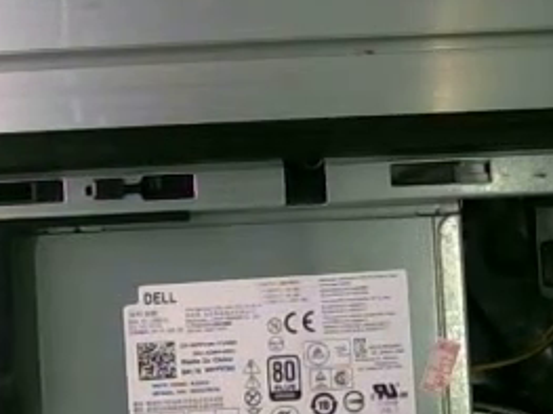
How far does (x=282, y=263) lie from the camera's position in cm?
22.7

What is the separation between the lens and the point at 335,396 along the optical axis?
0.226m

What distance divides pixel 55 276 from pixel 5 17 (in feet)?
0.674

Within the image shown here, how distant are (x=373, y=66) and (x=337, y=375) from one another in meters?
0.212

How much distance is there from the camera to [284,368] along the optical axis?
22.4 cm

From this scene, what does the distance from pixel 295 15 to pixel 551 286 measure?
20.6 cm

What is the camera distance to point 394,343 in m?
0.229

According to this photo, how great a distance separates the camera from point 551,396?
1.271 ft

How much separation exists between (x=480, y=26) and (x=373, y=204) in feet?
0.711

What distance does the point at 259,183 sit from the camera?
0.218 meters

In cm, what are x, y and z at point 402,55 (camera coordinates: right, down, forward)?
(5.8, -7.0, 40.7)

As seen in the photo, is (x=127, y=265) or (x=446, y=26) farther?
(x=446, y=26)

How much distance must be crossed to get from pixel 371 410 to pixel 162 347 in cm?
5.9

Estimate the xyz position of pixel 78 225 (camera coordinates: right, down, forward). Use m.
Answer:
(-0.053, 0.005, 0.218)

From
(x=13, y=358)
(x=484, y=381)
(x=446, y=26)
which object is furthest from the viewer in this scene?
(x=446, y=26)

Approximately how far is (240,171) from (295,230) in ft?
0.077

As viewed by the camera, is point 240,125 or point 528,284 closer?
point 240,125

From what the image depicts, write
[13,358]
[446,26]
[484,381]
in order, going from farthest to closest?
[446,26], [484,381], [13,358]

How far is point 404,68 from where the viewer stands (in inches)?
16.02

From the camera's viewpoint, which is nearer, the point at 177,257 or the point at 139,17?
the point at 177,257

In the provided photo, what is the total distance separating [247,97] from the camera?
394mm

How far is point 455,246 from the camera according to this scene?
0.234m

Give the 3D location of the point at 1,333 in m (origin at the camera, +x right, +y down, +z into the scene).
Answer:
(-0.070, 0.032, 0.204)
